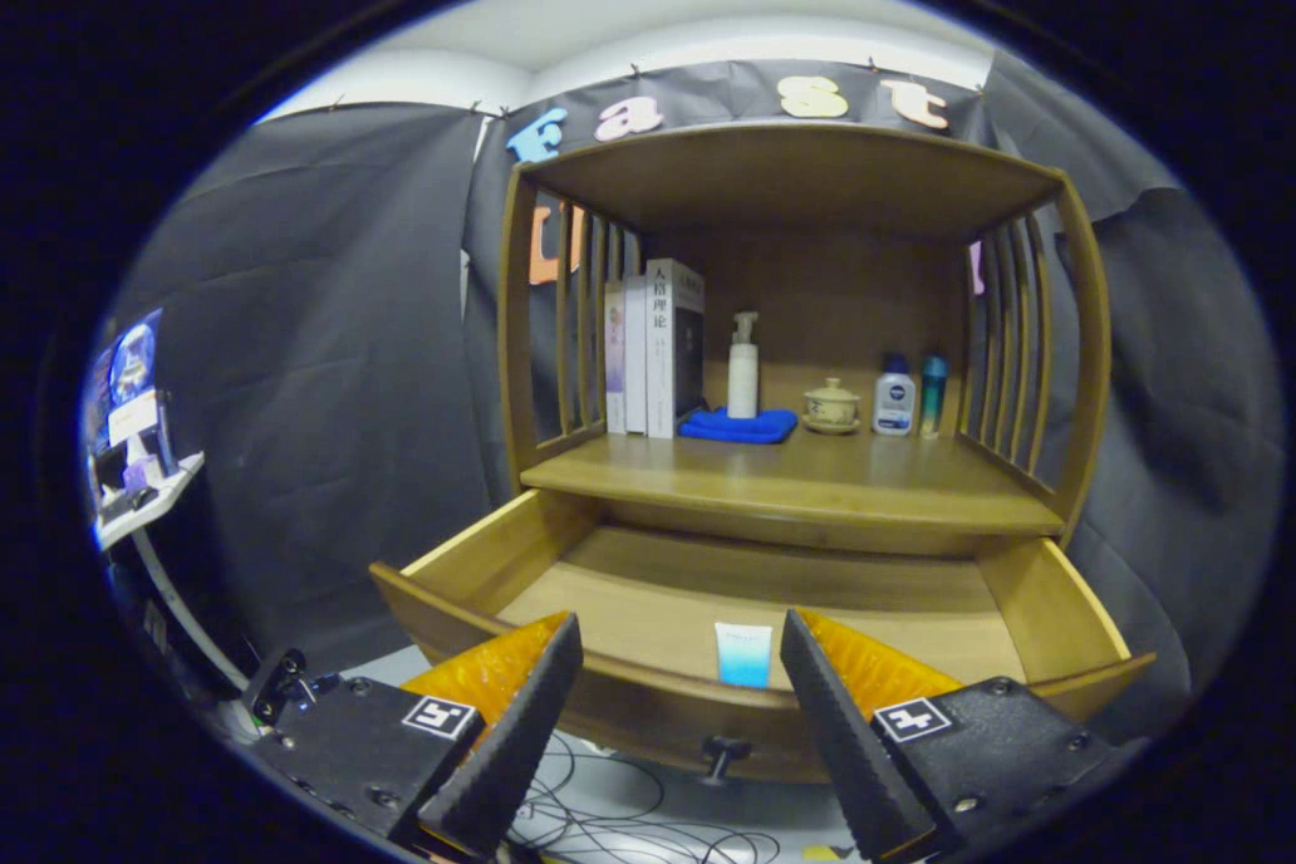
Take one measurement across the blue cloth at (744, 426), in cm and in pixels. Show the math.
Physical size ~ 15.1 cm
Endpoints: (681, 425), (794, 427)
Size in the image = sqrt((794 - 681)**2 + (427 - 425)**2) = 113 px
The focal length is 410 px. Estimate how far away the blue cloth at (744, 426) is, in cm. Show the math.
Distance from the camera = focal length * physical size / size in the image = 410 * 15.1 / 113 = 54.8 cm
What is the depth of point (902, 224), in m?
0.431
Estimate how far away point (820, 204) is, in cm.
41.8
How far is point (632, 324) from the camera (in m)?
0.495
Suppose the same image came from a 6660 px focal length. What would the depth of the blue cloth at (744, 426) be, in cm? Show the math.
Distance from the camera = focal length * physical size / size in the image = 6660 * 15.1 / 113 = 890.0 cm
